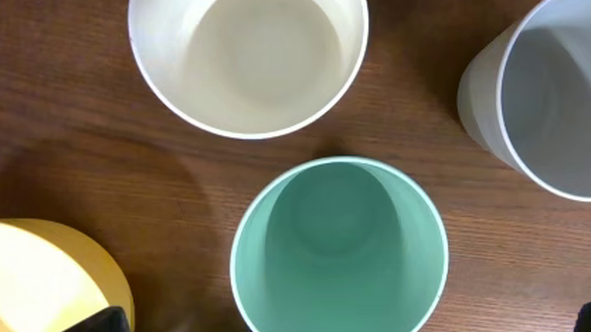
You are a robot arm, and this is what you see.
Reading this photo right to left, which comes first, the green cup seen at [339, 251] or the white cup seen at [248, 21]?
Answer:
The green cup.
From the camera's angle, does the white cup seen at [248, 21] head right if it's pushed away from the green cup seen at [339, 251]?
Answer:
No.
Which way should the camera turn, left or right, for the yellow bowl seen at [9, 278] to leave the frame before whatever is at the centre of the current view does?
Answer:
Right.
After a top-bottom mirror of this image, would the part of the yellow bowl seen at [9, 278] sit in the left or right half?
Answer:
Left.
